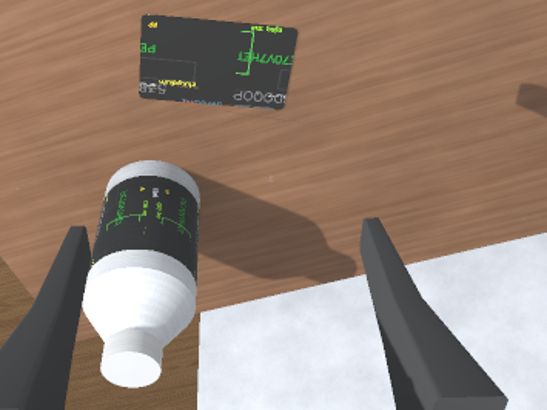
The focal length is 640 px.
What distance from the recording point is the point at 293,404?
2.562ft

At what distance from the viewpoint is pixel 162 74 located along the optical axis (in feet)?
1.177

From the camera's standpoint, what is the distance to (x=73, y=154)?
394 mm

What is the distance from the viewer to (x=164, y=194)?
38.0 cm

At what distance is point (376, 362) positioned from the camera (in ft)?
2.589

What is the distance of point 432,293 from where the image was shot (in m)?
0.835

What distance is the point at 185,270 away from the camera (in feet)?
1.157
